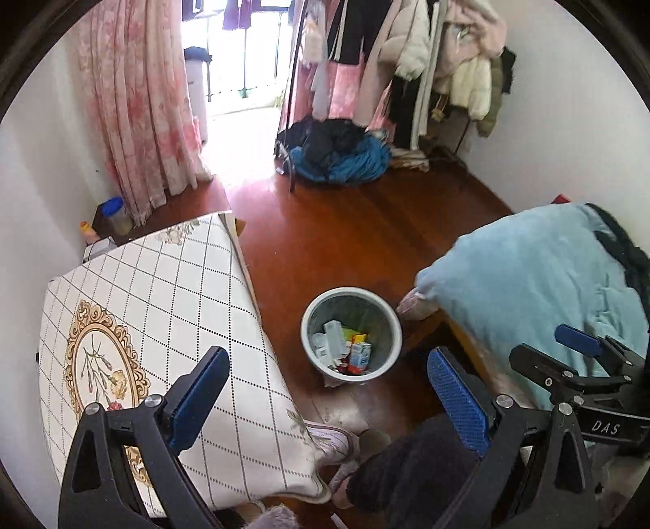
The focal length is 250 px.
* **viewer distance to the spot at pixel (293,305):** 874mm.
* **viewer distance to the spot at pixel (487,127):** 1053mm.
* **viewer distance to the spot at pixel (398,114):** 1097mm.
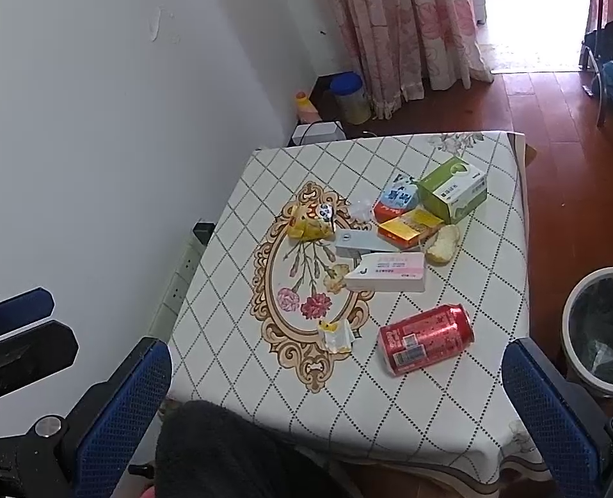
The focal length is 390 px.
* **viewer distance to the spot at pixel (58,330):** 137mm.
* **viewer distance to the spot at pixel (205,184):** 1038mm.
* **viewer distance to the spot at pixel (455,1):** 1118mm.
